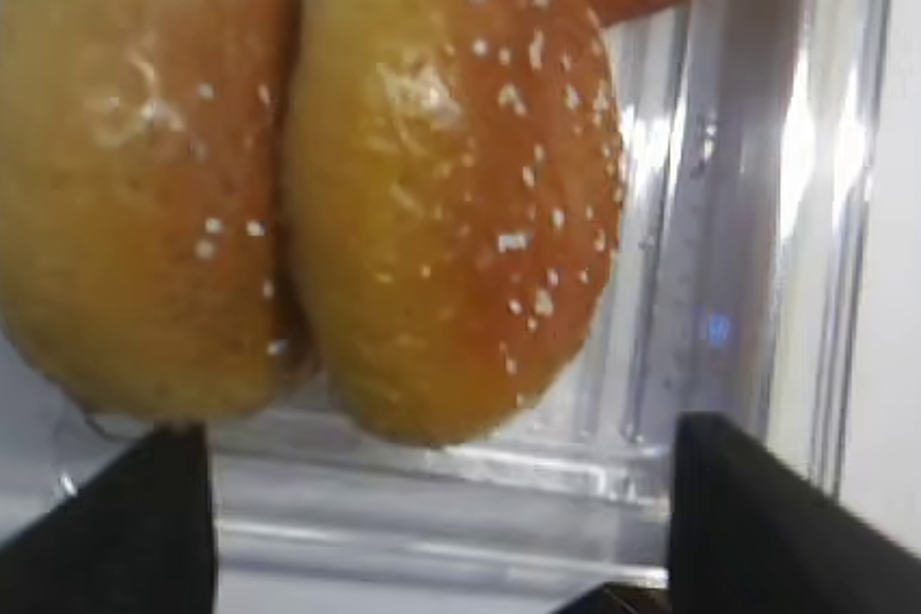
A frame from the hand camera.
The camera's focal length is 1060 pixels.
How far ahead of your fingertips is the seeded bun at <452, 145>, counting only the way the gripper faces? 42 mm.
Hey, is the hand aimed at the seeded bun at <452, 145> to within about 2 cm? Nope.
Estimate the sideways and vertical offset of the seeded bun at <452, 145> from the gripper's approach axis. Right 2 mm; up 35 mm.
